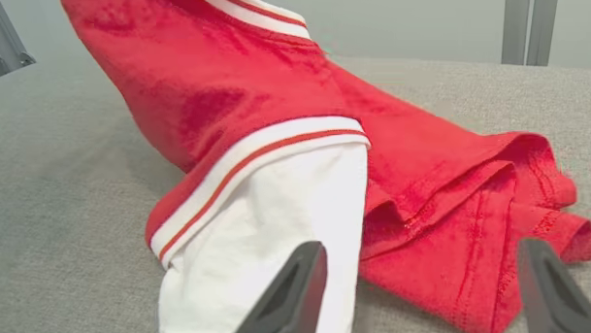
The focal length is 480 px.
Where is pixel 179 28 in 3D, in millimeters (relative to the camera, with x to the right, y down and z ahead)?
(-64, -77, 301)

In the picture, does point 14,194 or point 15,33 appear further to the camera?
point 15,33

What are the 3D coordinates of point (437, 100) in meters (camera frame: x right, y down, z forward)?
(0.116, -0.055, 0.387)

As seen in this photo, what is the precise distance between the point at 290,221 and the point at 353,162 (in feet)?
0.14

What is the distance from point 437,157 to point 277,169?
0.09 metres

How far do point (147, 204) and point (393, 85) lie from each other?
0.22 meters

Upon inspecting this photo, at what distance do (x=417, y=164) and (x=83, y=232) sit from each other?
214 mm

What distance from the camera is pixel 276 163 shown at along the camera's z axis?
0.25m

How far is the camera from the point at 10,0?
107.2 cm

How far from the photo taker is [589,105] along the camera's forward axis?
346mm

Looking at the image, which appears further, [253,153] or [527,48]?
[527,48]

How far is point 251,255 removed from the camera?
0.806ft

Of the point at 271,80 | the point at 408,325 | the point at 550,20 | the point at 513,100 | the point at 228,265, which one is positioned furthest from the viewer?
the point at 550,20

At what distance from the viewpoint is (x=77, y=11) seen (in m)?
0.31

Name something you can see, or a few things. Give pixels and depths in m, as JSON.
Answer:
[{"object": "folded hem", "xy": [464, 256], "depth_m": 0.218}]

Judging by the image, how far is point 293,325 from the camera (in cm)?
8.7

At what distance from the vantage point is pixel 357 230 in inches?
8.85

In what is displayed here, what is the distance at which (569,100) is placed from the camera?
1.171 ft
